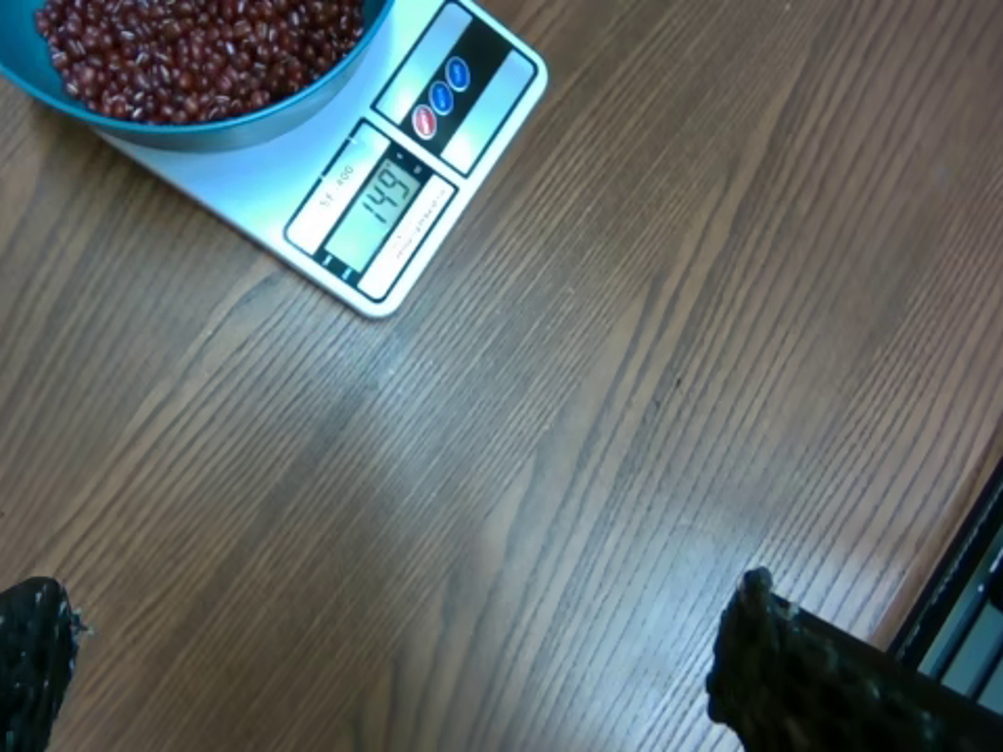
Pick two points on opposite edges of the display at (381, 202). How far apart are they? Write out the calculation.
True span ≈ 5.1 cm
Edge pixels: (343, 260), (403, 169)
Apparent span = √((403 − 343)² + (260 − 169)²) = 109 px
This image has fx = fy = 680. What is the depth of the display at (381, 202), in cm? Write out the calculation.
Depth = focal length × true span / apparent span = 680 × 5.1 / 109 = 31.8 cm
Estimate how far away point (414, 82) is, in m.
0.316
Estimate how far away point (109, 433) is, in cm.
31.4
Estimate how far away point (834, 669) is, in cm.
7.1
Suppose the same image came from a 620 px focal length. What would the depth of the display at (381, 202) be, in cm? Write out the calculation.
Depth = focal length × true span / apparent span = 620 × 5.1 / 109 = 29.0 cm
